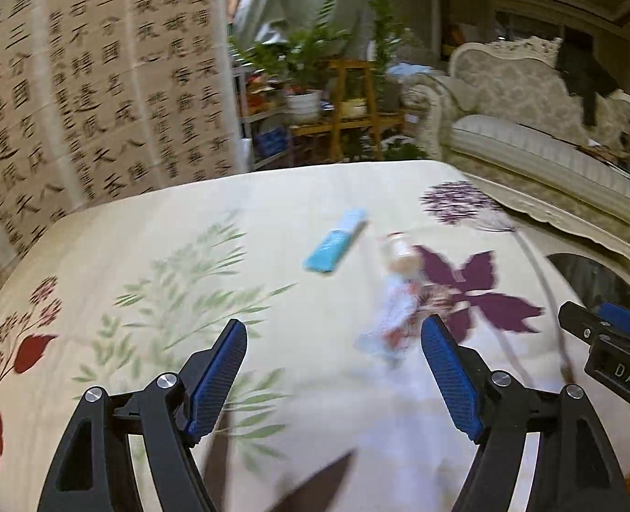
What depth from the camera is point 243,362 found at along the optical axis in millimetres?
176

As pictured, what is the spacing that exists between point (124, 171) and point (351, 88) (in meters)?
0.994

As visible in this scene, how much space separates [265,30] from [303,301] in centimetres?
128.6

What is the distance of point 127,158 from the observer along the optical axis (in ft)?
2.309

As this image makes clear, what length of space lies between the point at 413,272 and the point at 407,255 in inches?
0.66

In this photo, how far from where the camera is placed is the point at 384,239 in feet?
0.878

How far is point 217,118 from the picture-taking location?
0.889 metres

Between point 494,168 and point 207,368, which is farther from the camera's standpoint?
point 494,168

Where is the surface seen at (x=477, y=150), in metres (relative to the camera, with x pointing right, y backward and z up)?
(0.863, -1.250, 0.562)

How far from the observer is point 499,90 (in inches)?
55.49

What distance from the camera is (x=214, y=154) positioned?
0.953 metres

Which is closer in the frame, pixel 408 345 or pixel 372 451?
pixel 372 451

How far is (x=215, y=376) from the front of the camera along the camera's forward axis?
0.083 m

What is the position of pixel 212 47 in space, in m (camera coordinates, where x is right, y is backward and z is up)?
(-0.366, -0.730, 0.710)

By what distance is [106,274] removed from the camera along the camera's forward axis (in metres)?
0.256

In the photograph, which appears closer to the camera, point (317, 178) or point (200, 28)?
point (317, 178)

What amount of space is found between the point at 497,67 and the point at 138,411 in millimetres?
2326

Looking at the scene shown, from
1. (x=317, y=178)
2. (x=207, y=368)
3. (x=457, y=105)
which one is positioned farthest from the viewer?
(x=457, y=105)

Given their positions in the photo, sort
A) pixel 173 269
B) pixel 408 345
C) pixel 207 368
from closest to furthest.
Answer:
pixel 207 368 → pixel 408 345 → pixel 173 269

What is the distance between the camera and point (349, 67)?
96.9 centimetres

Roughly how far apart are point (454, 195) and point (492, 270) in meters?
0.138

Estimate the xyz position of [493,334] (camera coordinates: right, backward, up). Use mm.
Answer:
(129, -171, -58)

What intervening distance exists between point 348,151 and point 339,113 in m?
0.263
